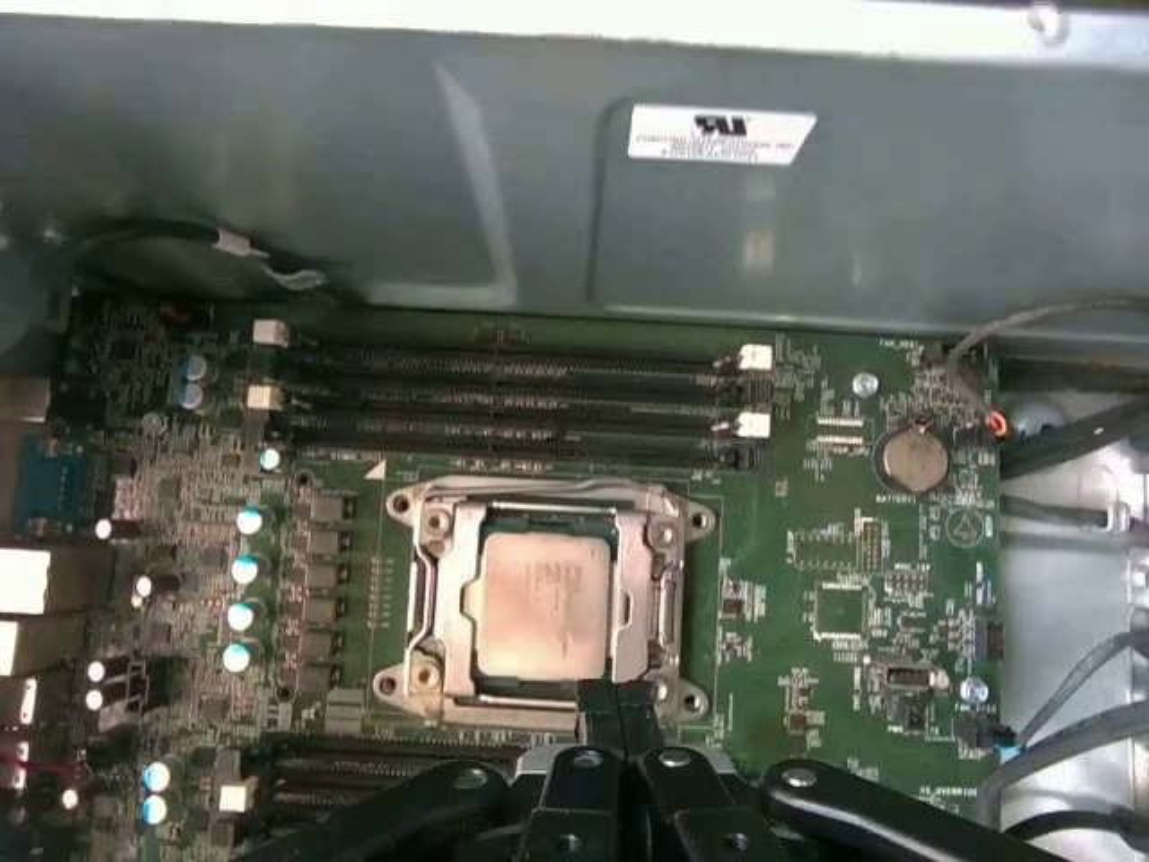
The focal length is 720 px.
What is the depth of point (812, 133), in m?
0.120
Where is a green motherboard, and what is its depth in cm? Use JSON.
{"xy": [828, 629], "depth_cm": 22.1}
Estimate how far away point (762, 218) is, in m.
0.154
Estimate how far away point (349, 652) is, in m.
0.220
